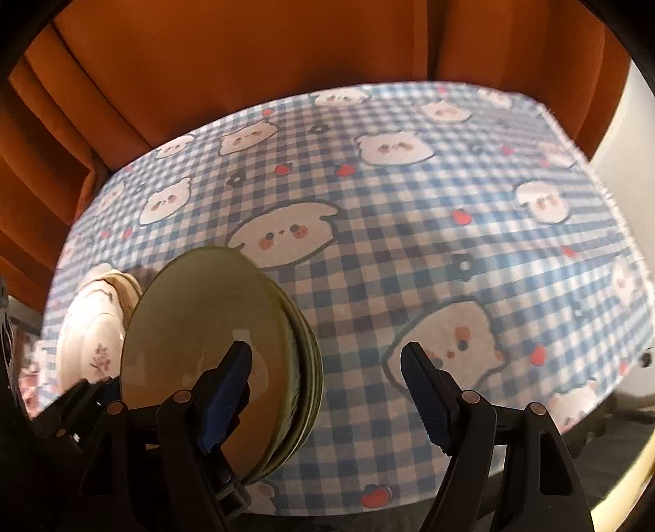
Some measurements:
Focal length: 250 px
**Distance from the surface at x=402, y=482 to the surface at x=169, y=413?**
180 mm

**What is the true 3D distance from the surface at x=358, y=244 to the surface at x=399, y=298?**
65 mm

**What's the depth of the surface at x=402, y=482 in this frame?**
143 mm

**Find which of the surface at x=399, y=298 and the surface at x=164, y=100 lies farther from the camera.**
the surface at x=164, y=100

